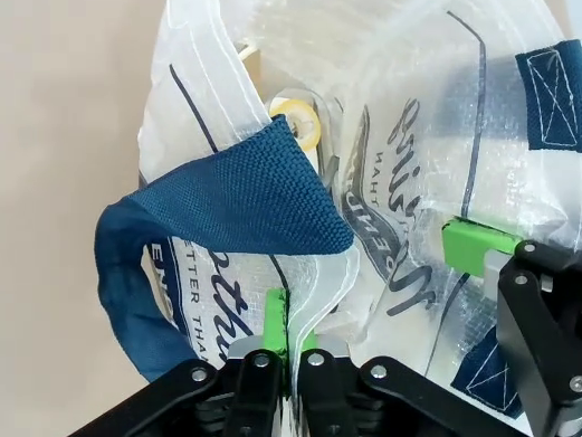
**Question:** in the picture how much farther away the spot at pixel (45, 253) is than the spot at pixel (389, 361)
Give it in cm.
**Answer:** 21.6 centimeters

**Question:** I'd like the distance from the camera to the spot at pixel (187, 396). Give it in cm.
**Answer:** 9.4 centimeters

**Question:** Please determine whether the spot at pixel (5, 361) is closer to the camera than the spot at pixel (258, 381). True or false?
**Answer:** False

